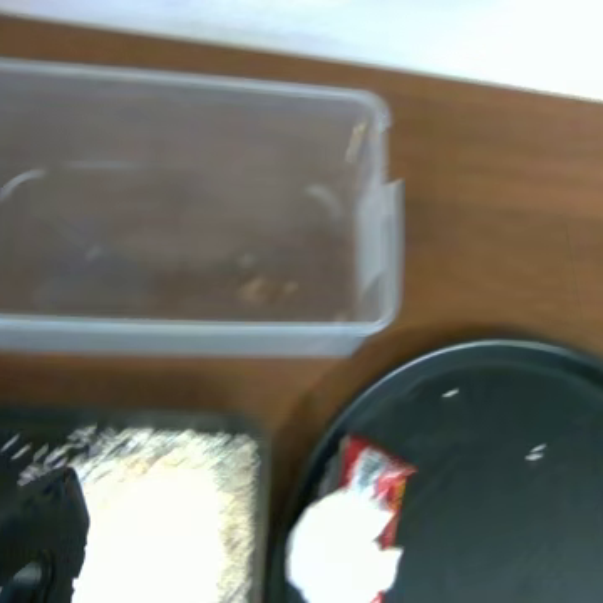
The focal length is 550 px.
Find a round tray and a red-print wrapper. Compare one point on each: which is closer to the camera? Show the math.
Round tray: at (521, 424), depth ≈ 42.3 cm
Red-print wrapper: at (369, 471), depth ≈ 37.3 cm
Compare the depths: 37.3 < 42.3
Closer: red-print wrapper
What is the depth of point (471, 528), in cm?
38.9
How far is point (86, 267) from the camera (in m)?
0.419
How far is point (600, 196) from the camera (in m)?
0.528
